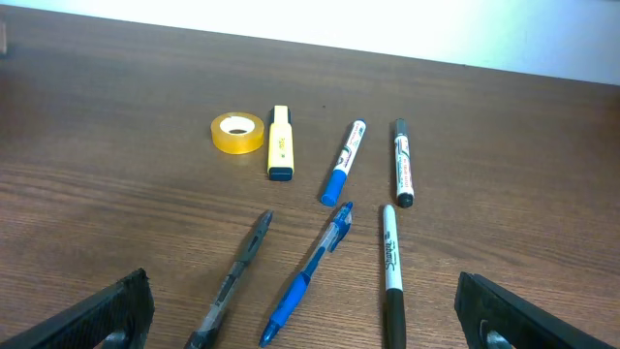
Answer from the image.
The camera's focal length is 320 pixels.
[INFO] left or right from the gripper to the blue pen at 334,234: Right.
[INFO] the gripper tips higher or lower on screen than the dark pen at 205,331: Higher.
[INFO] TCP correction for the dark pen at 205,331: Left: 66 millimetres; down: 105 millimetres.
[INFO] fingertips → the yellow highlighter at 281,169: 219 millimetres.
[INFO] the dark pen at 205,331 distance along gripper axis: 69 millimetres.
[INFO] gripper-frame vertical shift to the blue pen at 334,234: Down: 87 millimetres.
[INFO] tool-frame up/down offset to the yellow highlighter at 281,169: Down: 53 millimetres.
